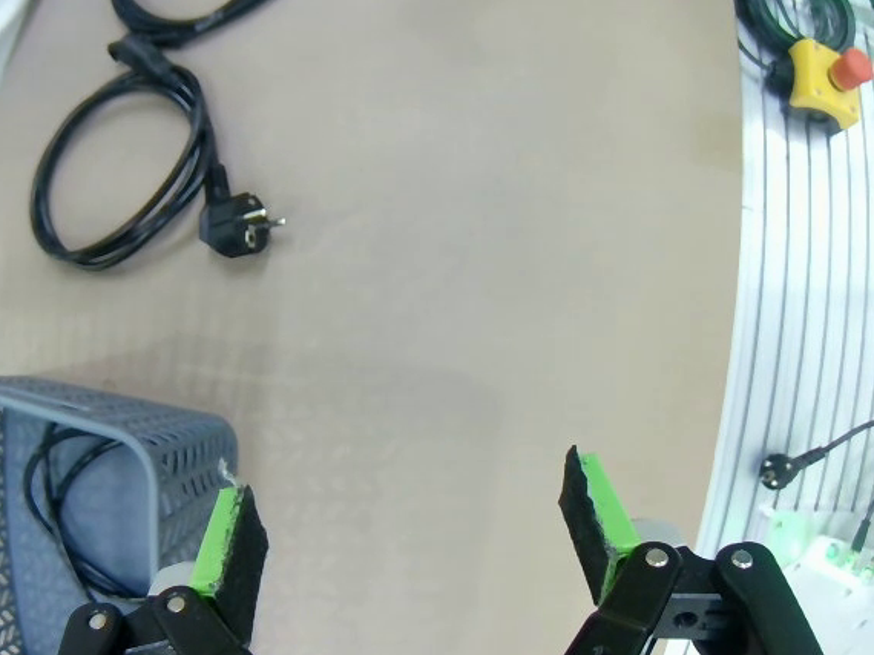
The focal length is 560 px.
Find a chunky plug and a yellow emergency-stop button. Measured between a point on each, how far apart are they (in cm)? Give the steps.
Chunky plug: at (232, 227), depth ≈ 30.8 cm
Yellow emergency-stop button: at (822, 74), depth ≈ 40.6 cm
Difference across the image ≈ 55.3 cm
Depth difference = 40.6 - 30.8 = 9.8 cm
Total distance = √(difference across the image² + depth difference²) = √(55.3² + 9.8²) = 56.2 cm
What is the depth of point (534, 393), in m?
0.332
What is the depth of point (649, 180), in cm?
32.8
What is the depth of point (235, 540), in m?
0.114
